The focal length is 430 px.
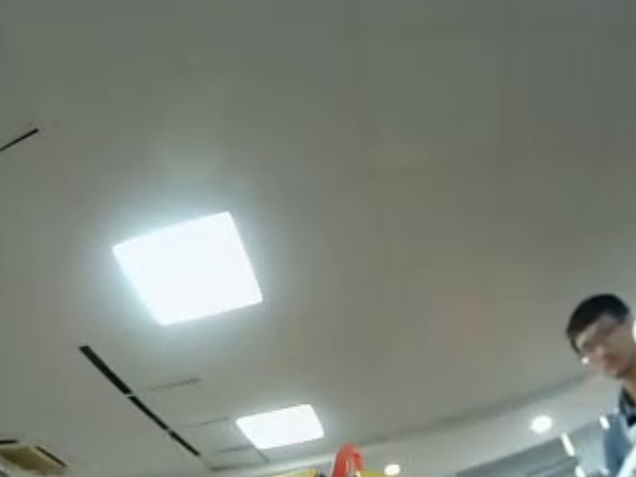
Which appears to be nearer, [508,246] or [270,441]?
[508,246]

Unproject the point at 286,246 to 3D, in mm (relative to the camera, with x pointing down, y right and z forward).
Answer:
(37, -147, 2016)

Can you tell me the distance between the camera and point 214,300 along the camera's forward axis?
2.115 meters

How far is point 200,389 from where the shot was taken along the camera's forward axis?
266.2cm

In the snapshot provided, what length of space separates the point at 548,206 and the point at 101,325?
255.4cm

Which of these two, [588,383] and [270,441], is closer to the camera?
[270,441]

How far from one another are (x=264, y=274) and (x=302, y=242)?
0.267 metres

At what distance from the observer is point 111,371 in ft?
7.873

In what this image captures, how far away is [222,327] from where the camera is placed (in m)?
2.303

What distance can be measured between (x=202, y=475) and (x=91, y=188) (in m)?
3.172

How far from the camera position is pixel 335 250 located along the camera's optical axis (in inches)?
81.83

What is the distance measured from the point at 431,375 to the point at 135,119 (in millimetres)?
2677

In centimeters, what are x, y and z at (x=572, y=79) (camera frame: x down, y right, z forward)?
(-76.1, 112.6, 159.1)

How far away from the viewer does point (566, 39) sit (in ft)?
4.772

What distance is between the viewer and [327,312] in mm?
2371

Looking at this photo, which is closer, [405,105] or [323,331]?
[405,105]

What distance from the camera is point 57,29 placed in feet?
3.855
